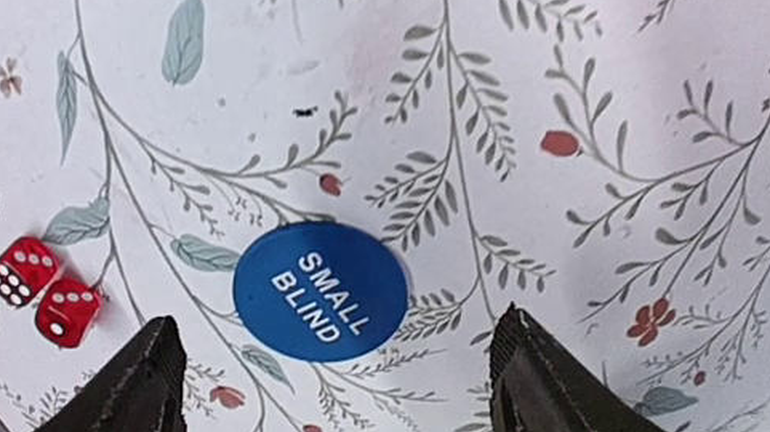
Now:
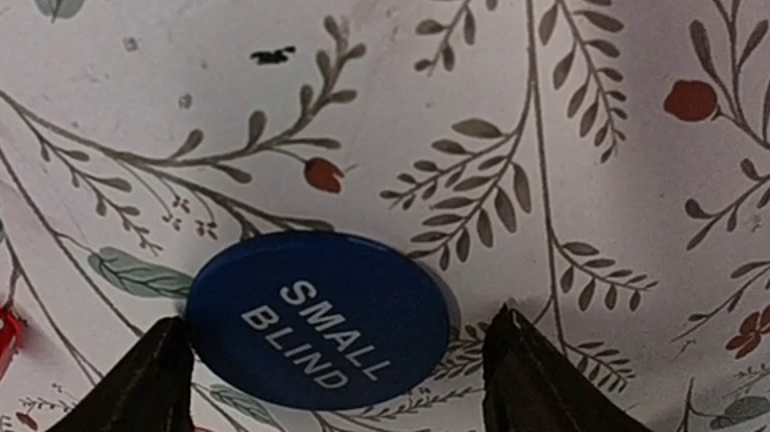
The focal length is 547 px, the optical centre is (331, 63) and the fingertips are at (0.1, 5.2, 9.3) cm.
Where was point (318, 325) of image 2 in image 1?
[321, 287]
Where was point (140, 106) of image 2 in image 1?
[222, 139]
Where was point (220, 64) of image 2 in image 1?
[274, 116]
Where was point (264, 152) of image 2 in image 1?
[296, 169]
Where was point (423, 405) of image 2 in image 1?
[394, 365]
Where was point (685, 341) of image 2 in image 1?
[589, 324]
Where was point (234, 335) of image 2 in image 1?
[265, 296]
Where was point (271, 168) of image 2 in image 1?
[299, 179]
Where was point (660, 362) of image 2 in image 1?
[571, 340]
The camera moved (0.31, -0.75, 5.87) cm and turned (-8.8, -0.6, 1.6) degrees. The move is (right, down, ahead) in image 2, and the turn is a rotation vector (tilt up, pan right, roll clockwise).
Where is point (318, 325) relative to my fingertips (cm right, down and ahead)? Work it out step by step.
In image 1: (321, 287)
Lens distortion: large, but it has little effect on this depth
With the camera's turn undone = (321, 287) rotated by (8.8, 0.6, -1.6) degrees = (332, 194)
Shift in y = 194 - 325 = -131 px
Pixels from centre = 194 - 63 = 131 px
Depth = (focal length × move down - pixels from centre × move ahead) / shift = (547 × (-0.75) - 131 × 5.87) / (-131) = (-410.25 - 768.97) / (-131) = -1179.22 / (-131) = 9.0 cm
Right of the camera ≈ -0.2 cm
Down from the camera ≈ 4.7 cm
From the fingertips = (right, down, depth) - fingertips = (-0.2, 4.7, 9.0) - (0.1, 5.2, 9.3) = (-0.3, -0.5, -0.3) cm
Is that point where the fingertips would close? yes
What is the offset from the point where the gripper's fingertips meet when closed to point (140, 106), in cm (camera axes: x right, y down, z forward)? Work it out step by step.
In image 1: (222, 139)
Lens distortion: small
With the camera's turn undone = (222, 139) rotated by (8.8, 0.6, -1.6) degrees = (230, 57)
Shift in x = 230 - 140 = 90 px
Pixels from centre = 230 - 331 = -101 px
Depth = (focal length × move right - pixels from centre × move ahead) / shift = (547 × 0.31 - (-101) × 5.87) / 90 = (169.57 - (-592.87)) / 90 = 762.44 / 90 = 8.5 cm
Right of the camera = (x - centre x) × depth / focal length = (140 - 331) × 8.5 / 547 = -3.0 cm
Down from the camera = (y - centre y) × depth / focal length = (106 - 63) × 8.5 / 547 = 0.7 cm
From the fingertips = (right, down, depth) - fingertips = (-3.0, 0.7, 8.5) - (0.1, 5.2, 9.3) = (-3.1, -4.5, -0.8) cm
Is that point where the fingertips would close? no
